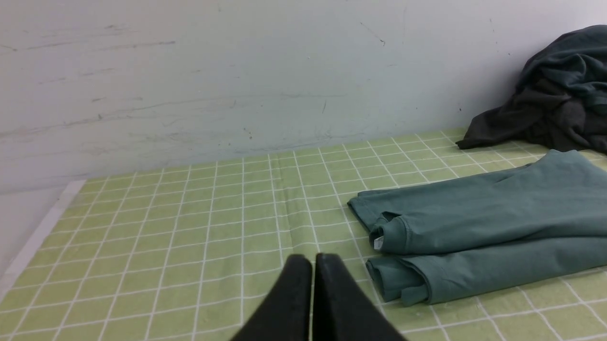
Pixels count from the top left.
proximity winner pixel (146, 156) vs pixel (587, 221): pixel (587, 221)
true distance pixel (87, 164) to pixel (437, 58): 650 mm
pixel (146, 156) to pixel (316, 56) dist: 352 mm
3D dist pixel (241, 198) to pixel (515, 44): 557 mm
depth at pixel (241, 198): 670 mm
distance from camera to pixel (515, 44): 779 mm
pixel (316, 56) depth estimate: 736 mm
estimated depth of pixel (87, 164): 776 mm
